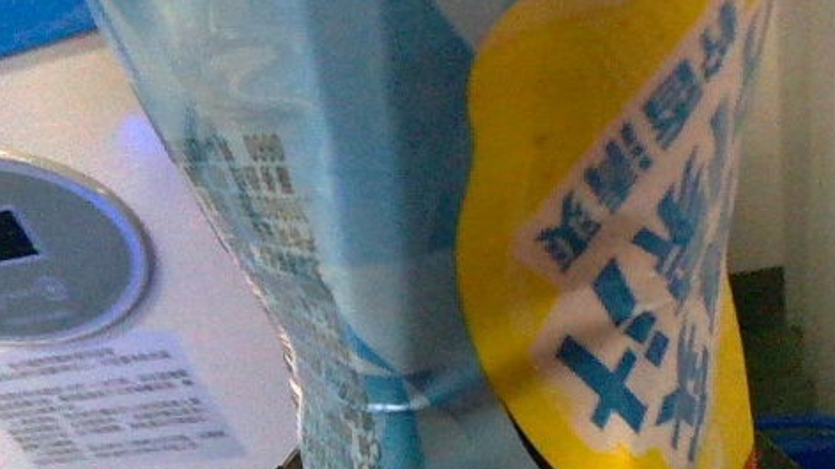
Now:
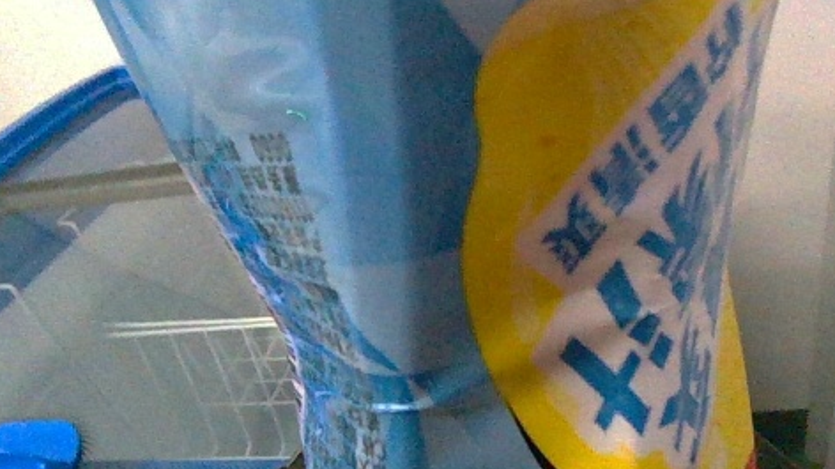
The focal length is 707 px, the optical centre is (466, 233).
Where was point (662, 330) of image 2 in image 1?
moved
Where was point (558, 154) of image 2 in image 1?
moved
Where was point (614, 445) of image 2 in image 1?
moved
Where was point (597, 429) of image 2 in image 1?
moved
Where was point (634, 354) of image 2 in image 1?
moved
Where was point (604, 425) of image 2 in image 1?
moved
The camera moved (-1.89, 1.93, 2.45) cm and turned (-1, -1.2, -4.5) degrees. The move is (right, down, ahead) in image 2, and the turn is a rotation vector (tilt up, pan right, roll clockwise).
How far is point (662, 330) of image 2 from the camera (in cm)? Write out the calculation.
In image 1: it moved, so can't triangulate
Depth by eye ≈ 6.2 cm
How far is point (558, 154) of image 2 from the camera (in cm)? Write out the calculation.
In image 1: it moved, so can't triangulate
Depth by eye ≈ 5.6 cm
